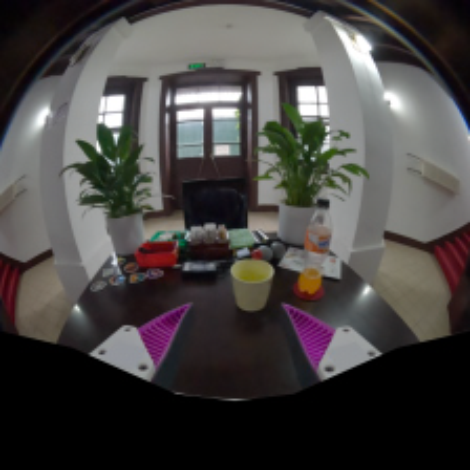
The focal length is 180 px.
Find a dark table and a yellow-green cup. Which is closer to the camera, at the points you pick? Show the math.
Dark table: at (231, 361), depth ≈ 22.5 cm
Yellow-green cup: at (252, 284), depth ≈ 29.6 cm
Compare the depths: 22.5 < 29.6
Closer to the camera: dark table
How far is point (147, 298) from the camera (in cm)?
35.0
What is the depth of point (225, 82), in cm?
278.1
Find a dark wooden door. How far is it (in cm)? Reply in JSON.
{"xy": [210, 126], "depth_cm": 312.8}
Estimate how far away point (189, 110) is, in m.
2.909
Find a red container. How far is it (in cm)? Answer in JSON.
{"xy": [156, 254], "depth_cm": 47.1}
